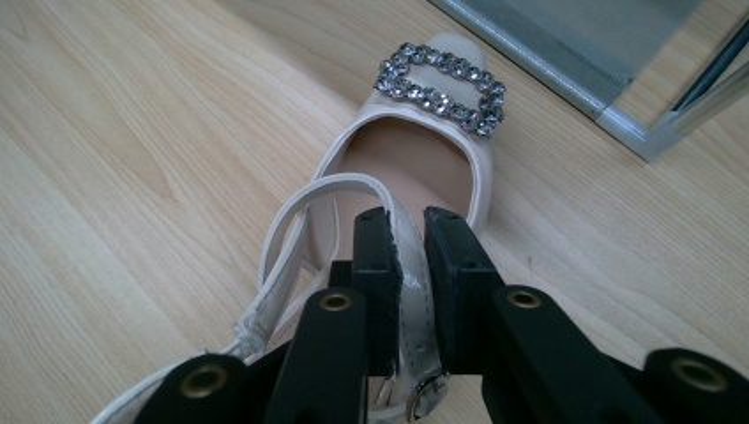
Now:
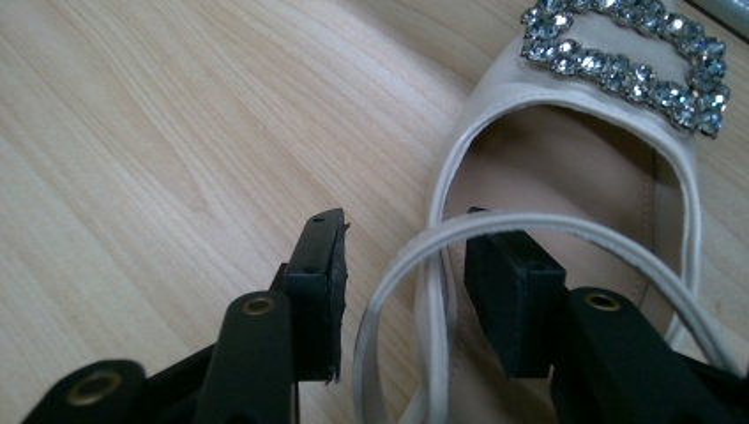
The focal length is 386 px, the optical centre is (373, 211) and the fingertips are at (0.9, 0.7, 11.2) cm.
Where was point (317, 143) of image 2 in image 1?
[256, 150]
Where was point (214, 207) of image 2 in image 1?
[178, 194]
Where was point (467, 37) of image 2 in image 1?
[366, 80]
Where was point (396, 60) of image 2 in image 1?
[316, 94]
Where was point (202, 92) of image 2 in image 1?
[173, 113]
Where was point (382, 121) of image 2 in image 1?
[304, 135]
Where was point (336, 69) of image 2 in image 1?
[273, 100]
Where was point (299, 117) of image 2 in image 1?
[245, 132]
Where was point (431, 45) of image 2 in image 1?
[341, 84]
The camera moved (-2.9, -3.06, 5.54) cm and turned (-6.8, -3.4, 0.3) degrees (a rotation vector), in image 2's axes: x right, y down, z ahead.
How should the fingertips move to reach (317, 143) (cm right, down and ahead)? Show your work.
In image 1: (256, 150)
Lens distortion: small
Without the rotation = (256, 150) rotated by (6.8, 3.4, -0.3) degrees = (277, 104)
Parallax in x = 277 − 317 = -40 px
Pixels from centre = 277 − 373 = -96 px
Depth = (focal length × move right − pixels from centre × move ahead) ÷ parallax = (386 × (-2.9) − (-96) × 5.54) ÷ (-40) = (-1119.4 − (-531.84)) ÷ (-40) = -587.56 ÷ (-40) = 14.7 cm
Right of the camera = (x − centre x) × depth ÷ focal length = (317 − 373) × 14.7 ÷ 386 = -2.1 cm
Down from the camera = (y − centre y) × depth ÷ focal length = (143 − 211) × 14.7 ÷ 386 = -2.6 cm
Offset = (right, down, depth) − fingertips = (-2.1, -2.6, 14.7) − (0.9, 0.7, 11.2) = (-3.0, -3.3, 3.5) cm
Is that point where the fingertips would close? no
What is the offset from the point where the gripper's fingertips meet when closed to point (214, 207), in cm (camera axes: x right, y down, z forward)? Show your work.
In image 1: (178, 194)
Lens distortion: small
Without the rotation = (178, 194) rotated by (6.8, 3.4, -0.3) degrees = (204, 150)
Parallax in y = 150 − 207 = -57 px
Pixels from centre = 150 − 211 = -61 px
Depth = (focal length × move down − pixels from centre × move ahead) ÷ parallax = (386 × (-3.06) − (-61) × 5.54) ÷ (-57) = (-1181.16 − (-337.94)) ÷ (-57) = -843.22 ÷ (-57) = 14.8 cm
Right of the camera = (x − centre x) × depth ÷ focal length = (214 − 373) × 14.8 ÷ 386 = -6.1 cm
Down from the camera = (y − centre y) × depth ÷ focal length = (207 − 211) × 14.8 ÷ 386 = -0.2 cm
Offset = (right, down, depth) − fingertips = (-6.1, -0.2, 14.8) − (0.9, 0.7, 11.2) = (-7.0, -0.9, 3.6) cm
Is that point where the fingertips would close? no
